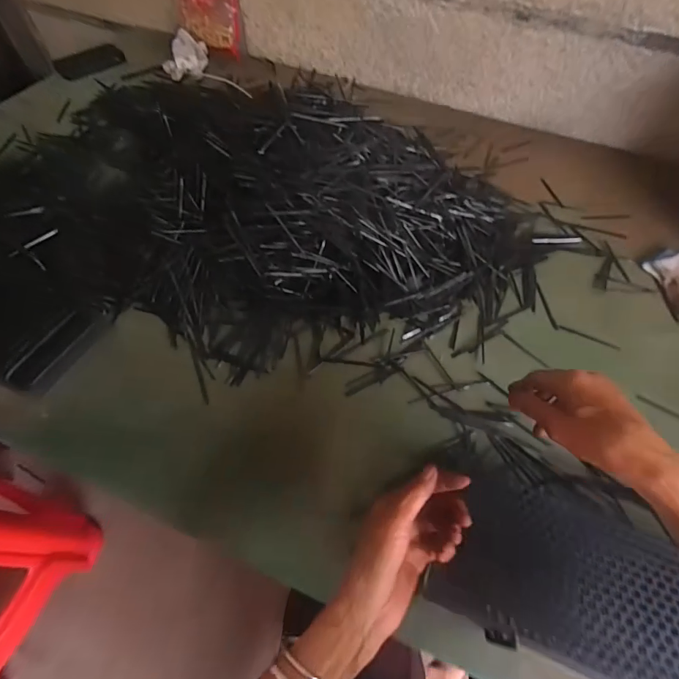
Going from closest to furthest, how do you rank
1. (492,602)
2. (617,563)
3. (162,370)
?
(617,563), (492,602), (162,370)

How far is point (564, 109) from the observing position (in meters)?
0.894

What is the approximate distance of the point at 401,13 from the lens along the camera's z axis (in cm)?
88.1

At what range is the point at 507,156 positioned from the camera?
2.861 feet

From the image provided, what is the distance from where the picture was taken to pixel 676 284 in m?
0.676

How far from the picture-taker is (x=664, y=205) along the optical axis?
2.662 ft

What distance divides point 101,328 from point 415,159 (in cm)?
55.8

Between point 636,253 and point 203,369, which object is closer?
point 203,369

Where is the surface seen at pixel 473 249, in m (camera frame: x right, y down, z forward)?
(0.242, -0.162, 0.713)

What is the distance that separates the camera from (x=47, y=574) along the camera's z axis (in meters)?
0.917

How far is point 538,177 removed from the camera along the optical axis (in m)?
0.846

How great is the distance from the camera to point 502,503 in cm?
51.6

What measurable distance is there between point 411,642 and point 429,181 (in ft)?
2.056

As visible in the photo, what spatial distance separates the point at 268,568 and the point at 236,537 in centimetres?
7.0

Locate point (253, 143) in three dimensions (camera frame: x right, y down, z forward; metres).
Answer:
(-0.134, -0.315, 0.663)

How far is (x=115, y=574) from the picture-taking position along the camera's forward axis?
100.1 centimetres

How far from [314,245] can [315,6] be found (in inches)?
27.91

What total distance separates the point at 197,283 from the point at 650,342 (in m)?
0.723

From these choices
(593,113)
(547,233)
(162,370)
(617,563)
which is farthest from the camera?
(593,113)

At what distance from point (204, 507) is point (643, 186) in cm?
106.6

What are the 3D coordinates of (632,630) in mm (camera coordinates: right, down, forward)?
(272, 269, 366)

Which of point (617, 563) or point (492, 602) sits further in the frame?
point (492, 602)
